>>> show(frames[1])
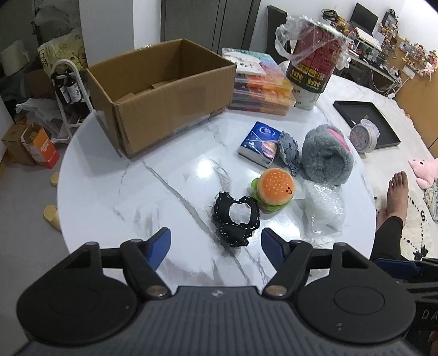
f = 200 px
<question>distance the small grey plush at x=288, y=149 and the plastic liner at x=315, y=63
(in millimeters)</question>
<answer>~212 mm</answer>
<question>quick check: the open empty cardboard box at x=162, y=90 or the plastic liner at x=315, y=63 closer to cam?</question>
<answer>the open empty cardboard box</answer>
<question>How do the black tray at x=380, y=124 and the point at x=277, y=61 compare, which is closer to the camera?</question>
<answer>the black tray at x=380, y=124</answer>
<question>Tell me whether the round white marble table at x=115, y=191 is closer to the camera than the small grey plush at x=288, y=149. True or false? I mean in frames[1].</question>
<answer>true</answer>
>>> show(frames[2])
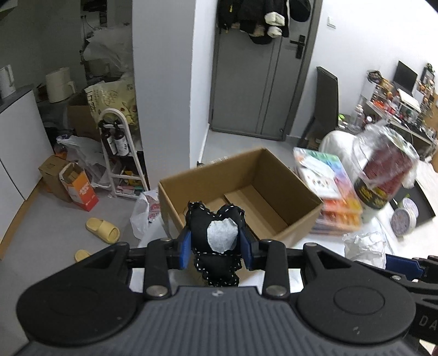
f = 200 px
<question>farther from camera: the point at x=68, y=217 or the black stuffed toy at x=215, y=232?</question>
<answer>the point at x=68, y=217</answer>
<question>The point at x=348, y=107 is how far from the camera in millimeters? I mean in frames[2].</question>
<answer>~1562 mm</answer>
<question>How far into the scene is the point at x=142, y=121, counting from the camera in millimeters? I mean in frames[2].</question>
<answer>~875 mm</answer>
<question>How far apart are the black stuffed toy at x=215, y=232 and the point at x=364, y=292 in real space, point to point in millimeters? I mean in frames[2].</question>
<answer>~107 mm</answer>
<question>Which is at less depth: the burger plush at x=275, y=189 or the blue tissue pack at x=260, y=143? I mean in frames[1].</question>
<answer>the burger plush</answer>
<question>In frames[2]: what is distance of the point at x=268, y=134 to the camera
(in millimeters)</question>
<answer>~1910 mm</answer>
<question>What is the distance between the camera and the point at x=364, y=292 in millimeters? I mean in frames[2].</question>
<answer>~47 mm</answer>
